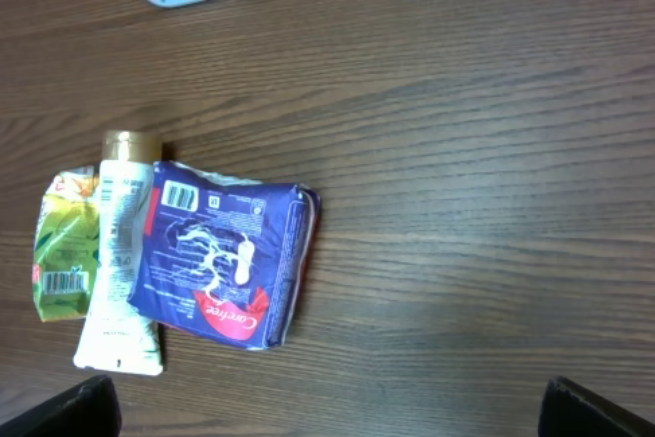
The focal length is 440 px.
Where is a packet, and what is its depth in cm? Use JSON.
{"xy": [66, 230], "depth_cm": 36.9}
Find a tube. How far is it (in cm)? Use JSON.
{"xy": [120, 344], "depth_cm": 37.9}
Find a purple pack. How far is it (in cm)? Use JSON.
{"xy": [230, 226], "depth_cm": 31.9}
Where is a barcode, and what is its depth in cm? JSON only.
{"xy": [63, 283], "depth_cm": 37.2}
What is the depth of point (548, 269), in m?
0.31
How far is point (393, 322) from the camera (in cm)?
34.2
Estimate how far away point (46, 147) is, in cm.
44.9
